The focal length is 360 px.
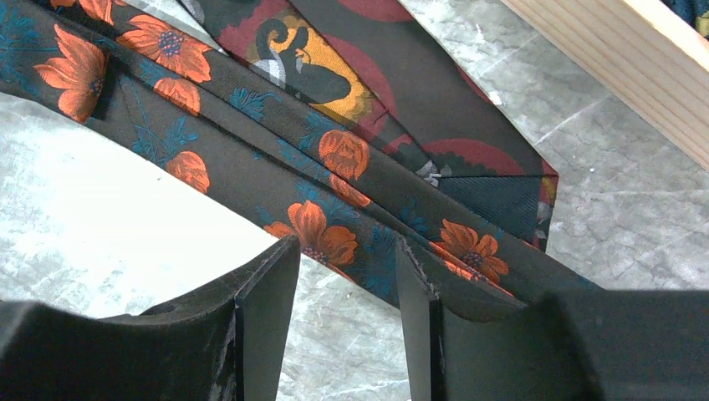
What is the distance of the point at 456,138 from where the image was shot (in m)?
0.159

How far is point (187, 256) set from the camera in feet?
0.600

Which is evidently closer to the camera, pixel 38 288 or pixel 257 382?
pixel 257 382

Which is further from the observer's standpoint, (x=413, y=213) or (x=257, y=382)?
(x=413, y=213)

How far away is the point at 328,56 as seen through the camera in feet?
0.517

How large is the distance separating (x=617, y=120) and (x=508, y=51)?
0.058m

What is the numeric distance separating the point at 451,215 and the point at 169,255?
141mm

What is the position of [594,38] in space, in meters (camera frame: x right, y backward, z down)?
(0.086, -0.132, -0.059)

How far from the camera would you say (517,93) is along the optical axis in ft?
0.527

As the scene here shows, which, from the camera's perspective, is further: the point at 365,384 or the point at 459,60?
the point at 365,384

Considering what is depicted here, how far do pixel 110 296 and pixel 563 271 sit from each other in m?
0.224

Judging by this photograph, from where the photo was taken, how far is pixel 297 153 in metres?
0.159

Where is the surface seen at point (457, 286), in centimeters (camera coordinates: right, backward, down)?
(2.4, -8.9, 2.2)

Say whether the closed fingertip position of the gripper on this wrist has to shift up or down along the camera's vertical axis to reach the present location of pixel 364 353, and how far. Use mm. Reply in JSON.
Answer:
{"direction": "down", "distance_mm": 61}

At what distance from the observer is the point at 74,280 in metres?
0.189

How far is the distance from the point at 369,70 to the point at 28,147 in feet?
0.568

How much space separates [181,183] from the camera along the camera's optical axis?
6.96 inches

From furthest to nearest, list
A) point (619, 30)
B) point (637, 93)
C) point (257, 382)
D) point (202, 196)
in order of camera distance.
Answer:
point (202, 196) > point (637, 93) > point (619, 30) > point (257, 382)

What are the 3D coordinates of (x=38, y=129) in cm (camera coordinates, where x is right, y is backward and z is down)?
(-15.9, -17.7, -3.4)

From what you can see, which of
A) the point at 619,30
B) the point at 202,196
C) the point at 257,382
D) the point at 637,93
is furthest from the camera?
the point at 202,196

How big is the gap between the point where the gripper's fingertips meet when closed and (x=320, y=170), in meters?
0.035

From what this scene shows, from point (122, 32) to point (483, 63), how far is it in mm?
161

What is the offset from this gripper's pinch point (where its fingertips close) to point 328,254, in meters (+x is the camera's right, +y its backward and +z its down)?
(-0.009, -0.015, 0.006)

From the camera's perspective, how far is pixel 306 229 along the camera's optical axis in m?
0.161

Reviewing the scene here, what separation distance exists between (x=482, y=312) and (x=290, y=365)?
0.150 m

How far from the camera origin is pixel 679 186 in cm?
16.3

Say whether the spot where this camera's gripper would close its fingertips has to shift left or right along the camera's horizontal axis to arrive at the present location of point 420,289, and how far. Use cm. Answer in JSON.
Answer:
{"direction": "right", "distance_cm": 2.0}
